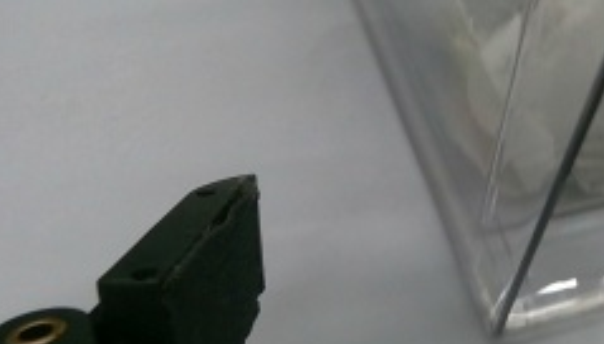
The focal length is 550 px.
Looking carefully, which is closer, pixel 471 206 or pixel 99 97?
pixel 471 206

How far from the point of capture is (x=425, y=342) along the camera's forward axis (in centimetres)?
12.6

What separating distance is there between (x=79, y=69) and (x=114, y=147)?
1.64 inches

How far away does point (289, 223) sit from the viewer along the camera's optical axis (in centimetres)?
15.2

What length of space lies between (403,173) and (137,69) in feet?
0.327

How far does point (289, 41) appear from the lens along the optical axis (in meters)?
0.201

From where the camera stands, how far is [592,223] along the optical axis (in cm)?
13.9

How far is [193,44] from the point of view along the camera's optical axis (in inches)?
8.05

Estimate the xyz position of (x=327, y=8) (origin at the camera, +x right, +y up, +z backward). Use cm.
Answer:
(1.0, 6.2, -21.2)

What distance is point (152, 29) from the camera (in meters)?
0.212

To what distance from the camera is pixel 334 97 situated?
181 millimetres

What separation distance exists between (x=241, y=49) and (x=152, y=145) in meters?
0.049

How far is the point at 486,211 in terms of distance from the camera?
138 mm

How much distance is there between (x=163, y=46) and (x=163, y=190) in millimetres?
65

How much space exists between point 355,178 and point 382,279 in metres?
0.033

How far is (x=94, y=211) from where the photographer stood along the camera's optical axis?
162 mm

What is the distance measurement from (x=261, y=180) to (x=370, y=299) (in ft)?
0.160

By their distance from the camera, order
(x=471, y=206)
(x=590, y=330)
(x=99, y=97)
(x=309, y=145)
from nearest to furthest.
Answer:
(x=590, y=330) < (x=471, y=206) < (x=309, y=145) < (x=99, y=97)

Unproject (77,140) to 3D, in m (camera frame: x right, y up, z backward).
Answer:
(-0.067, 0.009, -0.180)

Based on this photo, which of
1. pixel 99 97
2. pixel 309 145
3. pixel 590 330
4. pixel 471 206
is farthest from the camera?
pixel 99 97

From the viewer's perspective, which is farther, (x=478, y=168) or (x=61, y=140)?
(x=61, y=140)

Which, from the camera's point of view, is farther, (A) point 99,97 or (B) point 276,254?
(A) point 99,97

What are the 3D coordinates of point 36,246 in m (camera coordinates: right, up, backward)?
(-0.068, -0.020, -0.157)
